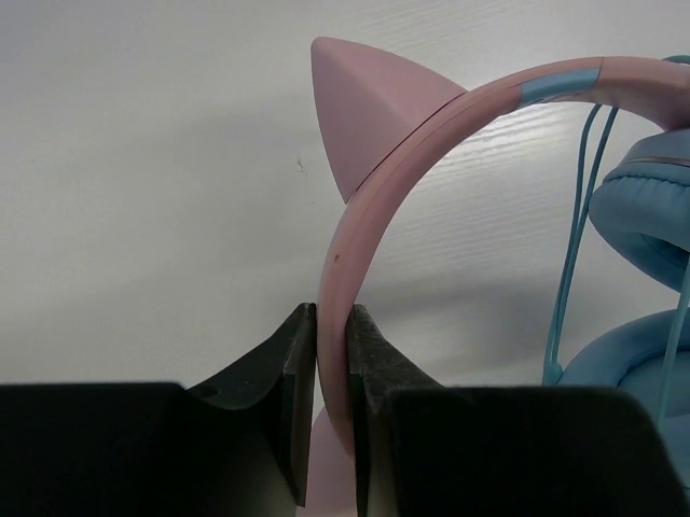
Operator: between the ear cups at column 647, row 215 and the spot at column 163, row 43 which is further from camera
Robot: The spot at column 163, row 43
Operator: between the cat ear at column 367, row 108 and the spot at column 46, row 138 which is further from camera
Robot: The spot at column 46, row 138
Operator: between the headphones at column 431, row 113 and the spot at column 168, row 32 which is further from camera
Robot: The spot at column 168, row 32
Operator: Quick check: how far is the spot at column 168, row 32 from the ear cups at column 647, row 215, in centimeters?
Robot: 32.1 centimeters
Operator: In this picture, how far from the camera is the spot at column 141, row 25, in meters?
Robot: 0.304 meters
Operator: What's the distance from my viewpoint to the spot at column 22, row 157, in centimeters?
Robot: 30.2 centimeters
